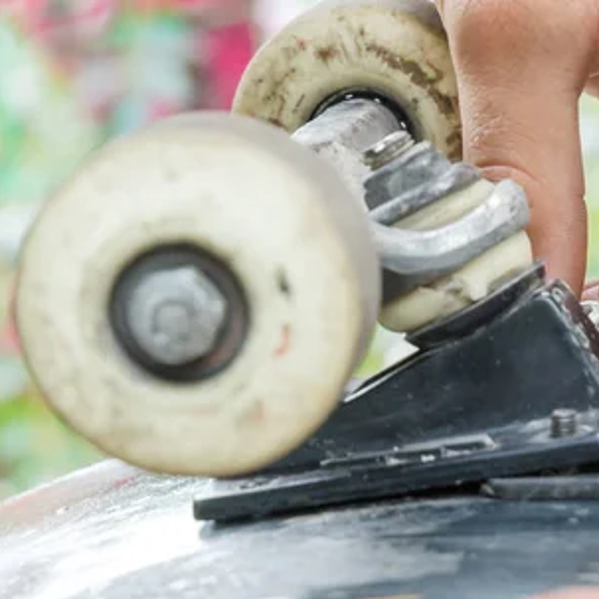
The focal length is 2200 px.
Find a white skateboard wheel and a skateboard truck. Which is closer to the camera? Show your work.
White skateboard wheel: pixel (214, 244), depth: about 30.4 cm
Skateboard truck: pixel (463, 358), depth: about 35.8 cm
Depths: 30.4 < 35.8
Closer: white skateboard wheel
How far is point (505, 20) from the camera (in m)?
0.419
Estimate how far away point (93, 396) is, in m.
0.309
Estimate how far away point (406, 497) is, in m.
0.358
